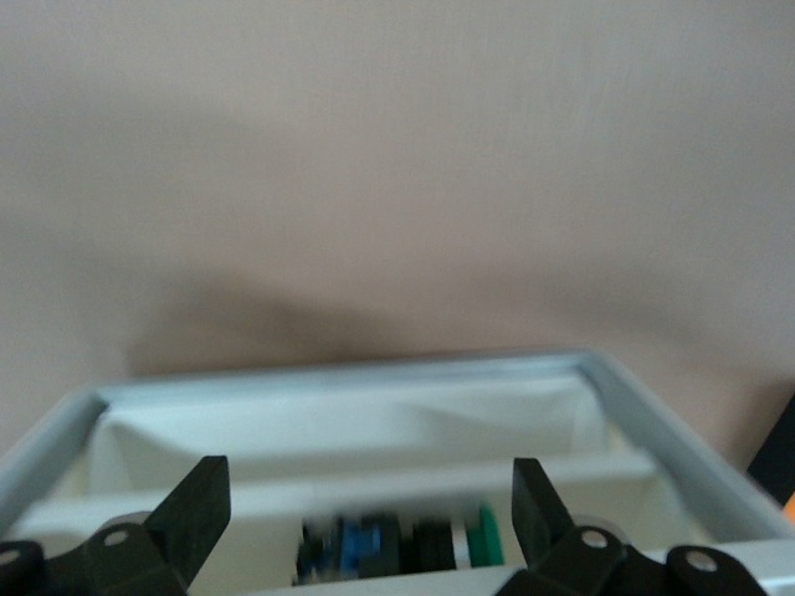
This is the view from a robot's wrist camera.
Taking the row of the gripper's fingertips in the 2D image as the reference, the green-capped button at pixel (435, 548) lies below it.
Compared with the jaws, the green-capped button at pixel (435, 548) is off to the right.
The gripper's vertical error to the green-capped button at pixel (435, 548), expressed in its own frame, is 3 centimetres down.
